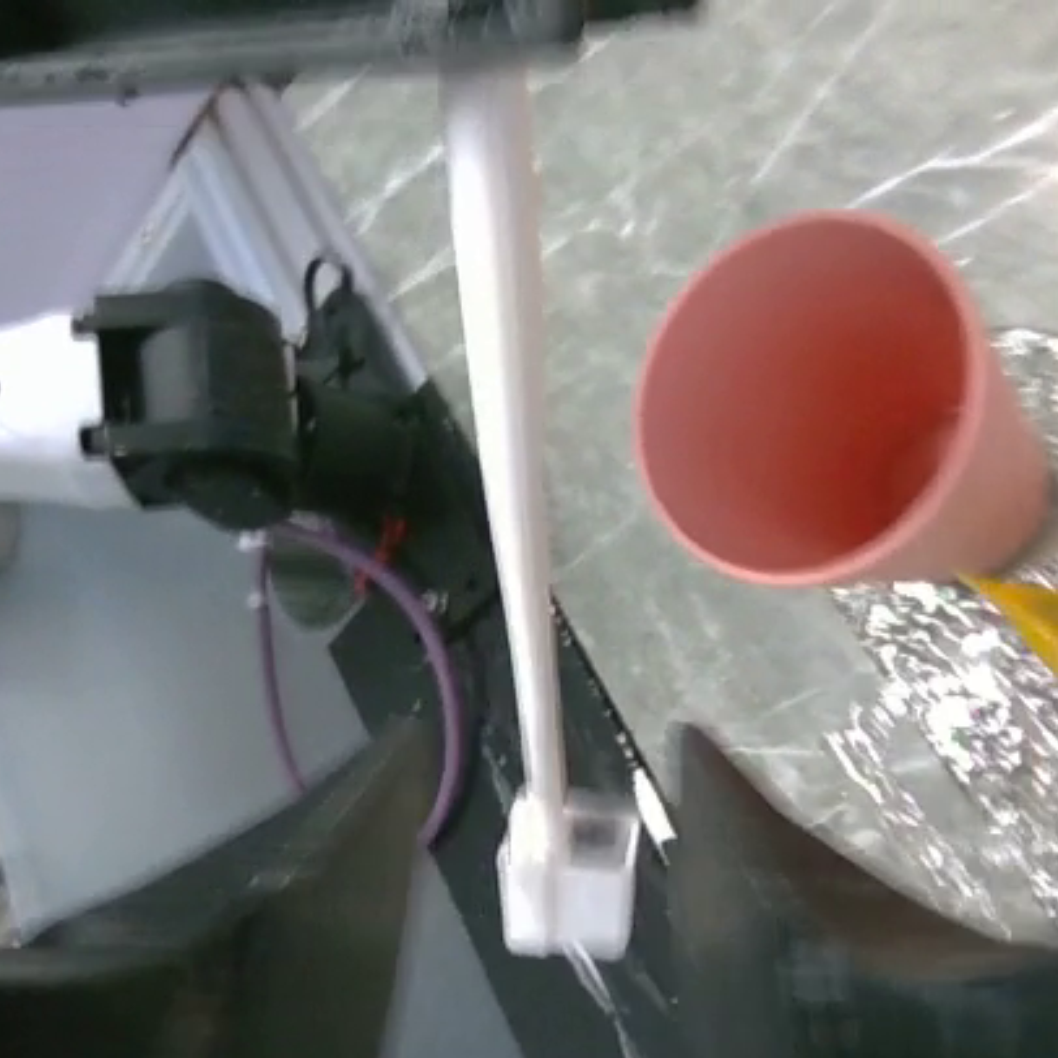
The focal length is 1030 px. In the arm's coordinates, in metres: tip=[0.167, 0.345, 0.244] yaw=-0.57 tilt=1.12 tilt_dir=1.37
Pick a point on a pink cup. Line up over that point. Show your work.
Pink cup: at (837, 436)
Where the gripper would land: (559, 746)
Gap right in the picture ≈ -0.034 m, after correcting for the viewing angle (in raw pixels, the point is right of the landing spot)
Gap up in the picture ≈ 0.097 m
Picture right, in the arm's axes = (cos(yaw), sin(yaw)) = (cos(-0.57), sin(-0.57)) = (0.842, -0.540)
Picture up, in the arm's axes = (-sin(yaw), cos(yaw)) = (0.540, 0.842)
Move = gap right * picture right + gap up * picture up = -0.034 * (0.842, -0.540) + 0.097 * (0.540, 0.842) = (0.024, 0.100) m
Target = tip + move = (0.167, 0.345) + (0.024, 0.100) = (0.191, 0.445) m
Length of the move = sqrt(0.024^2 + 0.100^2) = 0.103 m
Lined up to begin with (within 0.02 m)? 0.103 >= 0.02, so no
